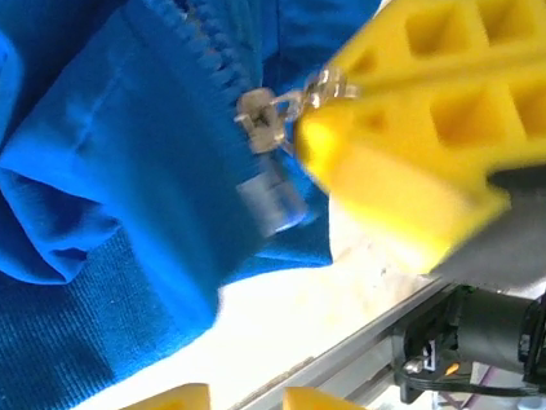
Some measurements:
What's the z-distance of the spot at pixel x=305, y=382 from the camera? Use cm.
31.3 cm
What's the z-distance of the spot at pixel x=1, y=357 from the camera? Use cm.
14.7 cm
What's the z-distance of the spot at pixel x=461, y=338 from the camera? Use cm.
42.8 cm
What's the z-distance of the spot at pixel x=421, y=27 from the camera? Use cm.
10.0 cm
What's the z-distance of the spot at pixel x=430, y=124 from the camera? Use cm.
8.8 cm
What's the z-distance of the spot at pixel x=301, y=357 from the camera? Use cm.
30.8 cm
